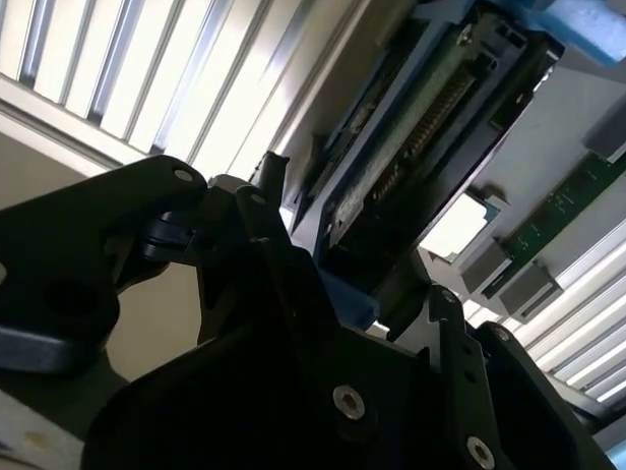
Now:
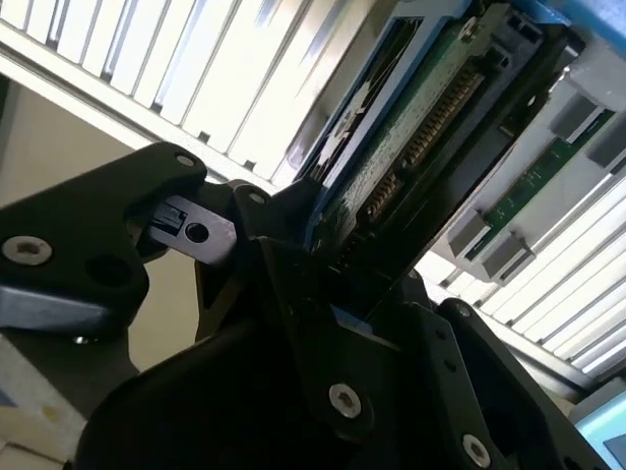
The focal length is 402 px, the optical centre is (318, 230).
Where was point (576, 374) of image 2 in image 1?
[590, 404]
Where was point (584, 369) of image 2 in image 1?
[600, 398]
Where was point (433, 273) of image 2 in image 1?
hidden
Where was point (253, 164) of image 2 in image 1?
hidden
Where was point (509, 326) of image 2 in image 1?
hidden
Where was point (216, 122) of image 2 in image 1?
[180, 138]
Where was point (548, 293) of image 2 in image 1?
[566, 322]
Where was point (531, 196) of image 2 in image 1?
[561, 224]
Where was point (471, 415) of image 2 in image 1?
on the gripper
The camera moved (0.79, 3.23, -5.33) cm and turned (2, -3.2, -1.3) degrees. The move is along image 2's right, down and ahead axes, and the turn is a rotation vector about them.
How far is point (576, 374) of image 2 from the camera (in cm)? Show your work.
Same point in image 1: (590, 404)
Lens distortion: small
Without the rotation = (590, 404) rotated by (-2, 3.2, 1.3) degrees = (625, 435)
Parallax in y = 435 - 374 = 61 px
Pixels from centre = 435 - 230 = 205 px
Depth = (focal length · move down - pixels from centre · move ahead) / parallax = (402 · 3.23 - 205 · (-5.33)) / 61 = (1298.46 - (-1092.65)) / 61 = 2391.11 / 61 = 39.2 cm
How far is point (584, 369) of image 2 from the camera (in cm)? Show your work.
Same point in image 1: (600, 398)
Lens distortion: small
Without the rotation = (600, 398) rotated by (-2, 3.2, 1.3) degrees = (636, 429)
Parallax in y = 429 - 369 = 60 px
Pixels from centre = 429 - 230 = 199 px
Depth = (focal length · move down - pixels from centre · move ahead) / parallax = (402 · 3.23 - 199 · (-5.33)) / 60 = (1298.46 - (-1060.67)) / 60 = 2359.13 / 60 = 39.3 cm
